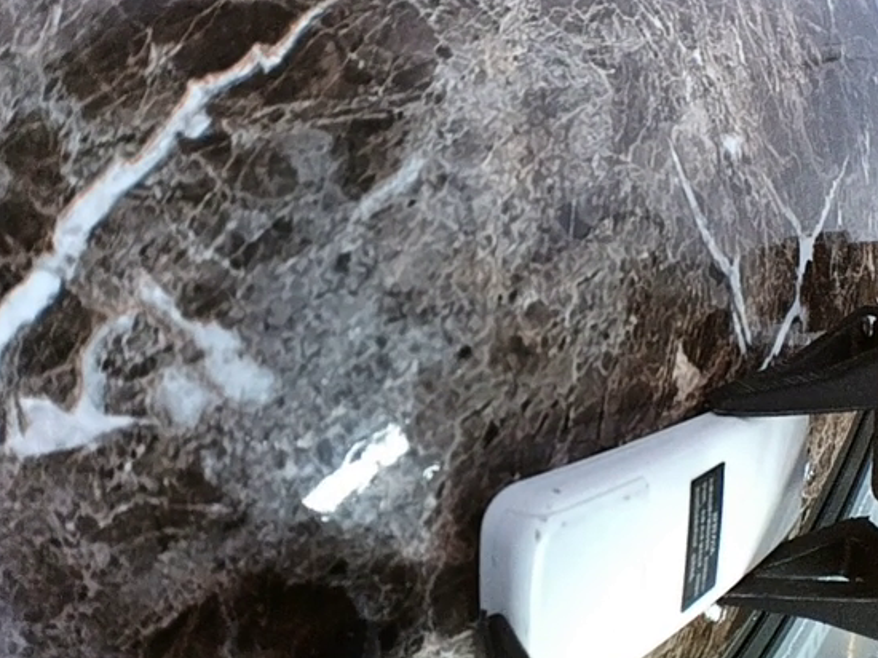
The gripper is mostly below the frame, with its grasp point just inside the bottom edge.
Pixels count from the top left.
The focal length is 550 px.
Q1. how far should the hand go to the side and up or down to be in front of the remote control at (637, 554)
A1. right 4.4 centimeters; up 0.6 centimeters

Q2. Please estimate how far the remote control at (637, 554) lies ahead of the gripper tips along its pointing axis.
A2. 1.4 centimeters

